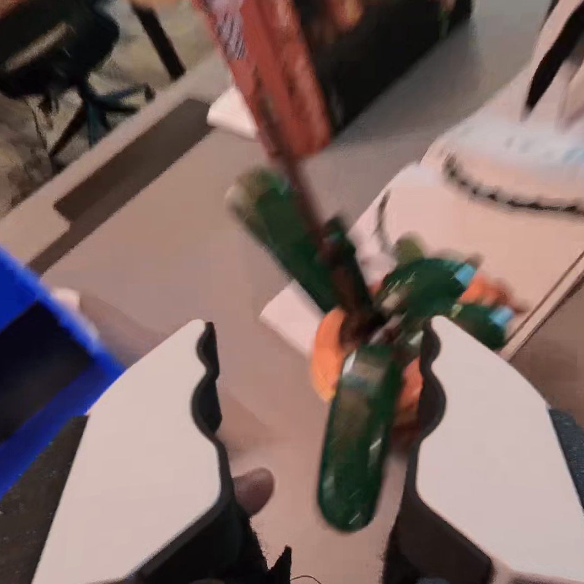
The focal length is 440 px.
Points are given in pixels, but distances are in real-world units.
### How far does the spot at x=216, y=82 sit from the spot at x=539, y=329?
Approx. 591 mm.

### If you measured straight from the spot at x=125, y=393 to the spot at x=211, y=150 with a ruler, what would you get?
Approx. 516 mm.

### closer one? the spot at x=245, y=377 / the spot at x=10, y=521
The spot at x=10, y=521.

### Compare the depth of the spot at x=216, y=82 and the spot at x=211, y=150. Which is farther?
The spot at x=216, y=82.

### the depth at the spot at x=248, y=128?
Approx. 564 mm.

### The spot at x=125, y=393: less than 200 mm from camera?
Yes.

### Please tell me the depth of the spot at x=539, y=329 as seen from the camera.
Approx. 270 mm.

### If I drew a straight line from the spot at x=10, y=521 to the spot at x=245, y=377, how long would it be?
Approx. 264 mm.

